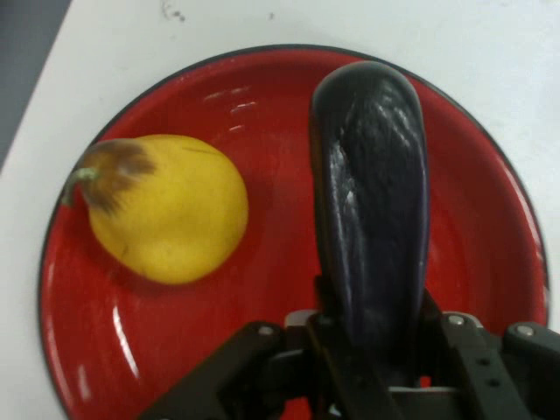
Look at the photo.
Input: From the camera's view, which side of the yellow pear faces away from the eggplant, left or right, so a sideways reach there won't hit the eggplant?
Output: left
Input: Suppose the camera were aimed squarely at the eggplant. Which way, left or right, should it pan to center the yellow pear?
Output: left
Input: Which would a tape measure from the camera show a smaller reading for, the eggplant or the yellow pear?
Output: the eggplant
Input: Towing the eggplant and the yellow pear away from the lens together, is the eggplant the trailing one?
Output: yes
